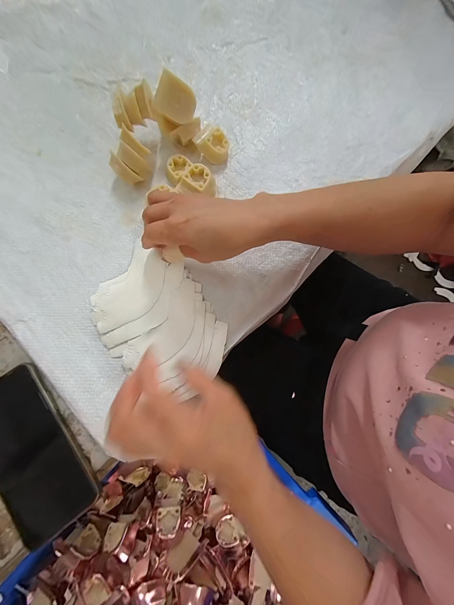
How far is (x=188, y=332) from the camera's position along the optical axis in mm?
279

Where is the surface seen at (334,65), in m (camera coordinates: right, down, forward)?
(0.173, -0.380, 0.392)

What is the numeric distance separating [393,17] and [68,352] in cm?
71.8

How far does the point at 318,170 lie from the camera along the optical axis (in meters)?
0.344

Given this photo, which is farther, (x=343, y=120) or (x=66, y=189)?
(x=343, y=120)

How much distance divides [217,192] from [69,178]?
0.201 m

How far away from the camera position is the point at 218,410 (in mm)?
193

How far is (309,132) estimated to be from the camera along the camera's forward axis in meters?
0.360

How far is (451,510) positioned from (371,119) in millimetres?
463

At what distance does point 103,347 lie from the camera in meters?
0.282

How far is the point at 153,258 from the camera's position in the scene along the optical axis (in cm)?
29.4

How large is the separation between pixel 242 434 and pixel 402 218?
23.3 centimetres

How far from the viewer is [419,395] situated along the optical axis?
20.1 cm

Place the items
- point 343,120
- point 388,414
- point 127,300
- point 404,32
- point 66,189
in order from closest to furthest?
1. point 388,414
2. point 127,300
3. point 66,189
4. point 343,120
5. point 404,32

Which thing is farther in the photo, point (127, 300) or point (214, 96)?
point (214, 96)

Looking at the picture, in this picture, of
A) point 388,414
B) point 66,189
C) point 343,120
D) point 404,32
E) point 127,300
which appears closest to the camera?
point 388,414

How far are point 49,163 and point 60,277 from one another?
168 millimetres

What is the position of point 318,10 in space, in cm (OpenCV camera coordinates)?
(15.4, -49.3, 41.3)

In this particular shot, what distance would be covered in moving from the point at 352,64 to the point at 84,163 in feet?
1.480

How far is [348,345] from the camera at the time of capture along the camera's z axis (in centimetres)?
36.1

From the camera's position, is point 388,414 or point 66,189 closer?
point 388,414

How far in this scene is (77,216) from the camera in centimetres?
31.9

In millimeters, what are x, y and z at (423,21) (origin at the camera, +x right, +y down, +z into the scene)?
(330, -472, 411)
